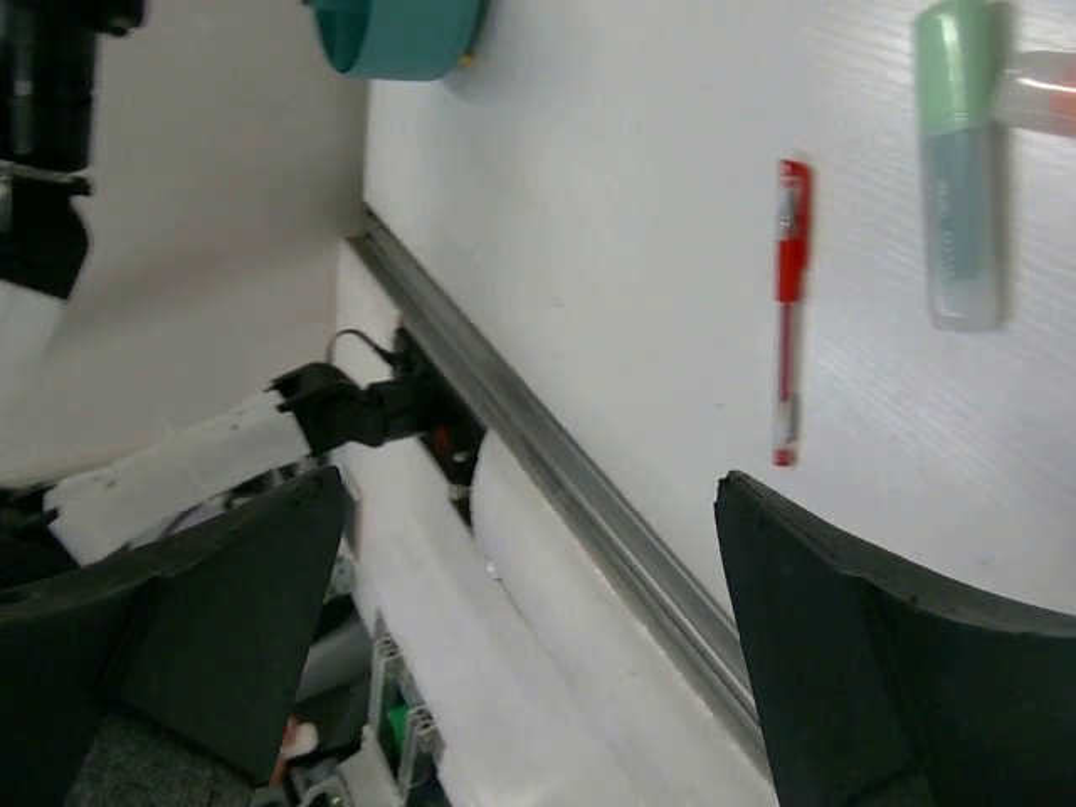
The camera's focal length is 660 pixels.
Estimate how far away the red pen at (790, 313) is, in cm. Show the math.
Real span ≈ 14.8 cm
Edges: (783, 466), (797, 162)
Span in pixels = √((797 - 783)² + (466 - 162)²) = 304 px
Distance = focal length · real span / span in pixels = 660 · 14.8 / 304 = 32.1 cm
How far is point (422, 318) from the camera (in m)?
0.71
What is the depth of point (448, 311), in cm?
65.2
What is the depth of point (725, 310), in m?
0.35
